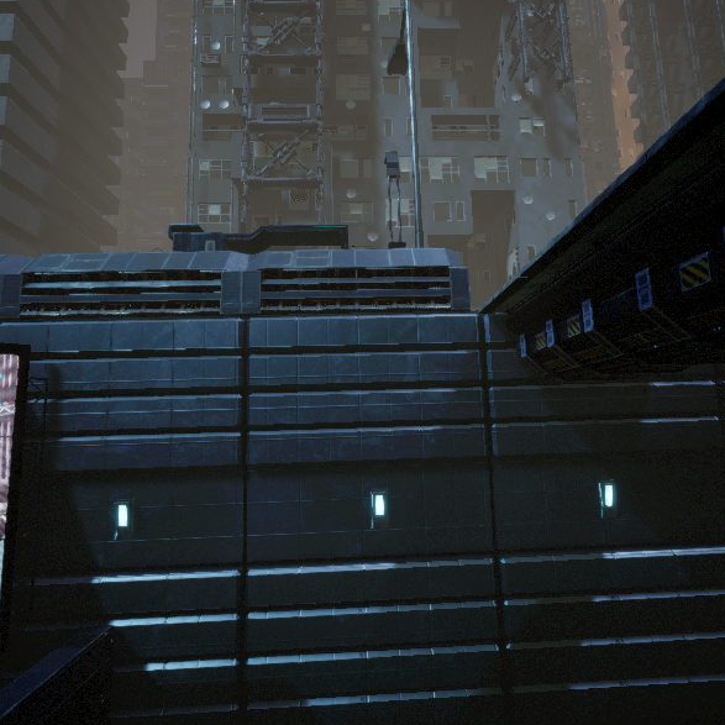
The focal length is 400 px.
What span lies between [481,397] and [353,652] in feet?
21.8

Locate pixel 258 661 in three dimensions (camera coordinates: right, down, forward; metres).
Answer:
(-2.33, 6.75, 8.84)

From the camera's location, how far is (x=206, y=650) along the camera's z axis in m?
8.84

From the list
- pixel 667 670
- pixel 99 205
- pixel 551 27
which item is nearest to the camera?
pixel 667 670

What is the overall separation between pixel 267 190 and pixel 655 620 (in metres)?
27.2

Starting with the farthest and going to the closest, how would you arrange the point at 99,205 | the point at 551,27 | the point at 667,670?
the point at 99,205
the point at 551,27
the point at 667,670

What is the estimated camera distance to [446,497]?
9.55m

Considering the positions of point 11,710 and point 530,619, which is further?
point 530,619

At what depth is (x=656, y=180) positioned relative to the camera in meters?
4.77

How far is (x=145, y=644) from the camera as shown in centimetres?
885

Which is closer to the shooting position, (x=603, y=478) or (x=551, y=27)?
(x=603, y=478)

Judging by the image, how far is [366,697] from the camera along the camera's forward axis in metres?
8.75

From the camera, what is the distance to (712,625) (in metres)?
8.93

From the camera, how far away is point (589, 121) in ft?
178

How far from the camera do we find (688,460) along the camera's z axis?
9.71 metres

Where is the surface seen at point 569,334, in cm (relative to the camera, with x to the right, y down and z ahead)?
(392, -53, 734)

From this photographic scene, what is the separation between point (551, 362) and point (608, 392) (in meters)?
2.47

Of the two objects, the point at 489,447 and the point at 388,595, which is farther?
the point at 489,447

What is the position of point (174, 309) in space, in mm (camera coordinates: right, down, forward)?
(-4812, -1356, 10369)

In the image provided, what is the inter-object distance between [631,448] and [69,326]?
46.4 feet

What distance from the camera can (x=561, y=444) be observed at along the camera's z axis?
9543 mm

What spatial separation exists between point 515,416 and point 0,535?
12496 mm

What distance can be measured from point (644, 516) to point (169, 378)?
39.9 feet
